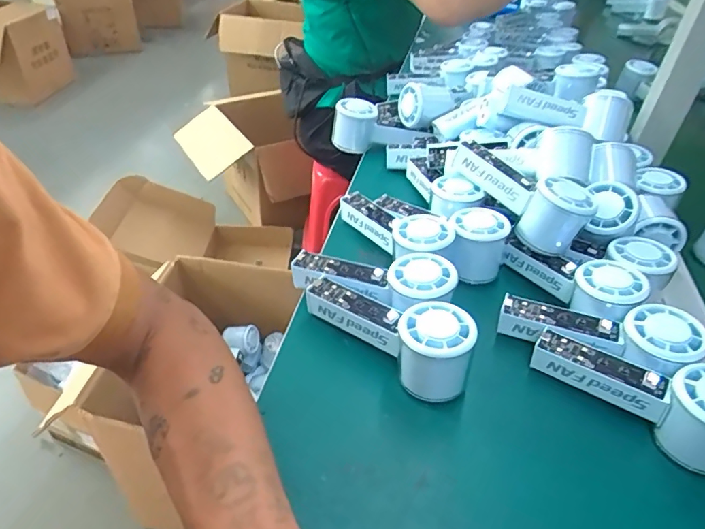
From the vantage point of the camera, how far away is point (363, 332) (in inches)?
15.89

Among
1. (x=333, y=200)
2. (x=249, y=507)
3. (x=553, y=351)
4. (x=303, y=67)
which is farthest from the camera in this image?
(x=333, y=200)

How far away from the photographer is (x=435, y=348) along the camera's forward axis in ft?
1.12

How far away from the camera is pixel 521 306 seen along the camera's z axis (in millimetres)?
423

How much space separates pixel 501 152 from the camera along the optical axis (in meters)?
0.53

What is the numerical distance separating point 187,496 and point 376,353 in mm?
187

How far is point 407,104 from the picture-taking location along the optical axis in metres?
0.66

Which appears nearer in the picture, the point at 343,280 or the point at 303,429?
the point at 303,429

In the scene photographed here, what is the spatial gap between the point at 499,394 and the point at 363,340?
0.12 metres

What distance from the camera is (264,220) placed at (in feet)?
5.54

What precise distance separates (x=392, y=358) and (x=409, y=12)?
818 mm

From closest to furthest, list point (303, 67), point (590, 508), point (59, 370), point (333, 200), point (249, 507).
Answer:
point (249, 507) → point (590, 508) → point (59, 370) → point (303, 67) → point (333, 200)

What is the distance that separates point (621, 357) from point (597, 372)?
0.080 ft

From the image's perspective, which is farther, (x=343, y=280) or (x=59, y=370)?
(x=59, y=370)

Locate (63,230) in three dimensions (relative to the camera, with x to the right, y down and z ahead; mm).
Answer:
(-171, -20, 286)

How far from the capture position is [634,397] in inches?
14.04

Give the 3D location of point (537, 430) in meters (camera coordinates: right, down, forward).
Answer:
(0.143, 0.128, 0.371)

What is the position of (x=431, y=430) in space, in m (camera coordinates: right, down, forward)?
(0.060, 0.126, 0.367)

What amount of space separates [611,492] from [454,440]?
111 millimetres

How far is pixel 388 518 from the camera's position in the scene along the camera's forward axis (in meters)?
0.31

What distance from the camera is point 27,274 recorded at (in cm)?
26.0

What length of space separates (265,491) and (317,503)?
0.200 feet
